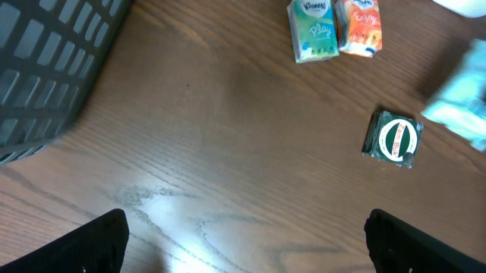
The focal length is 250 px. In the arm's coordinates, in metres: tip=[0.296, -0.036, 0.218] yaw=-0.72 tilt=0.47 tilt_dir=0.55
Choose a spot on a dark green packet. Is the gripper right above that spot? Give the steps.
Dark green packet: pixel (390, 145)
Spot straight below the gripper: (218, 160)
Offset right in the picture ≈ 0.225 m
Offset up in the picture ≈ 0.023 m
Picture right, in the arm's axes = (cos(yaw), sin(yaw)) = (cos(-0.72), sin(-0.72)) = (0.752, -0.659)
Picture up, in the arm's axes = (-sin(yaw), cos(yaw)) = (0.659, 0.752)
Move = offset right × picture right + offset up × picture up = 0.225 × (0.752, -0.659) + 0.023 × (0.659, 0.752) = (0.184, -0.131) m
Target = tip + move = (0.296, -0.036) + (0.184, -0.131) = (0.480, -0.167) m
Distance to move = √(0.184² + (-0.131)²) = 0.226 m
Lined up (within 0.02 m)? 0.226 ≥ 0.02, so no
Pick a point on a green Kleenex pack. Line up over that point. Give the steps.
Green Kleenex pack: pixel (311, 16)
Spot straight below the gripper: (218, 160)
Offset right in the picture ≈ 0.110 m
Offset up in the picture ≈ 0.181 m
Picture right, in the arm's axes = (cos(yaw), sin(yaw)) = (cos(-0.72), sin(-0.72)) = (0.752, -0.659)
Picture up, in the arm's axes = (-sin(yaw), cos(yaw)) = (0.659, 0.752)
Move = offset right × picture right + offset up × picture up = 0.110 × (0.752, -0.659) + 0.181 × (0.659, 0.752) = (0.202, 0.064) m
Target = tip + move = (0.296, -0.036) + (0.202, 0.064) = (0.498, 0.028) m
Distance to move = √(0.202² + 0.064²) = 0.212 m
Lined up before moving (within 0.02 m)? 0.212 ≥ 0.02, so no
